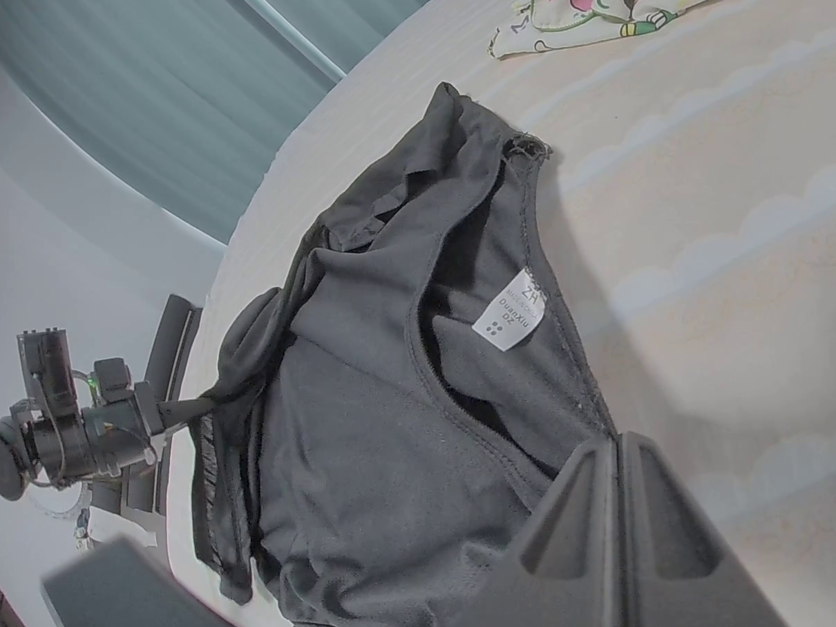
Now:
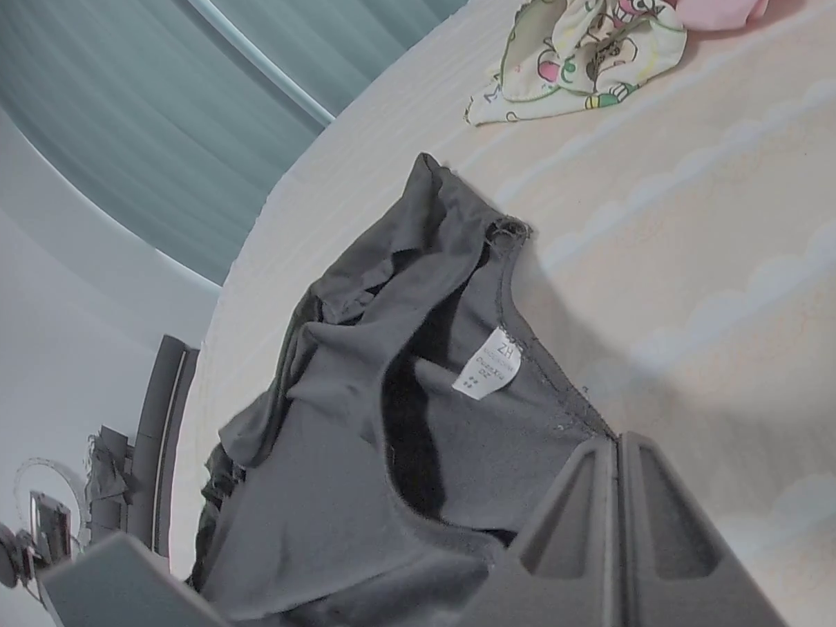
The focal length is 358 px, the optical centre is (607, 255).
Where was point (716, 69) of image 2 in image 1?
[759, 1]
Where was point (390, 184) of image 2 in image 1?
[407, 119]
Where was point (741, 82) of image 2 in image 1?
[785, 12]
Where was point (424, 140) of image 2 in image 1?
[445, 76]
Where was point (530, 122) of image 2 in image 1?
[561, 51]
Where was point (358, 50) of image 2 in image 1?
[373, 9]
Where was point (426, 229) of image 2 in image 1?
[444, 152]
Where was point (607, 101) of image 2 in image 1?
[644, 29]
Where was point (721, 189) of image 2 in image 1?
[771, 103]
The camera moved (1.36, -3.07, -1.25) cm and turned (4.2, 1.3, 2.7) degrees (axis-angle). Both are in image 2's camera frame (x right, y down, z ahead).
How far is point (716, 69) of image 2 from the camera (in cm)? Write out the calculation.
Match in image 1: (759, 1)
Lens distortion: too large to triangulate
Depth: about 21.8 cm
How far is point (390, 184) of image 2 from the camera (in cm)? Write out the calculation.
Match in image 1: (407, 119)
Lens distortion: too large to triangulate
Depth: about 37.6 cm
